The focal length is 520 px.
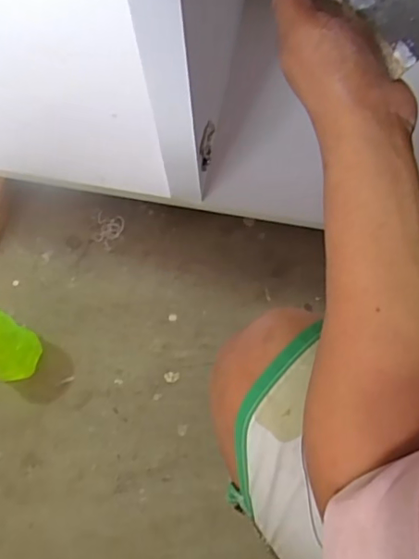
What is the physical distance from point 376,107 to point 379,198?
0.05 metres

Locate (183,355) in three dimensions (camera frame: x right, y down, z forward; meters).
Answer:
(-0.031, 0.093, 0.656)

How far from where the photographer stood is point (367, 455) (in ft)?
0.85

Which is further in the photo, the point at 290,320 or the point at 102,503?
the point at 102,503

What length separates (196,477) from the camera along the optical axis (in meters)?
0.61

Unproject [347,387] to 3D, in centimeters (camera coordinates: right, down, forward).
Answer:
(7.1, 5.5, 27.0)

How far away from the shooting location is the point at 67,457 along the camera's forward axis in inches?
24.46

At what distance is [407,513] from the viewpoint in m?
0.21

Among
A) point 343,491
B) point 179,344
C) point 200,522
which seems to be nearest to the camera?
point 343,491

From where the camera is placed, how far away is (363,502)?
0.25 metres

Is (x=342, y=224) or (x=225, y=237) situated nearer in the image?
(x=342, y=224)

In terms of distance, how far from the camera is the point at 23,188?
684mm

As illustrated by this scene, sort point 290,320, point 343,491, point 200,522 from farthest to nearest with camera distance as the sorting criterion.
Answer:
point 200,522, point 290,320, point 343,491

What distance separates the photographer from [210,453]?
24.28 inches

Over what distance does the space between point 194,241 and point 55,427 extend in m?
0.28

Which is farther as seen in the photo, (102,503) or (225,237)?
(225,237)

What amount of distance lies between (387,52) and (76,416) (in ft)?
1.71

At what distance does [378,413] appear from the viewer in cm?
26.3

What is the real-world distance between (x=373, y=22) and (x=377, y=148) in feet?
0.28

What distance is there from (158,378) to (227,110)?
35.4 centimetres

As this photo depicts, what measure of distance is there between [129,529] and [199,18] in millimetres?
565

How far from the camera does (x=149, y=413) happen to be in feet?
2.09

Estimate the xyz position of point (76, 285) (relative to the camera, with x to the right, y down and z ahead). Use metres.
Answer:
(-0.172, 0.006, 0.691)
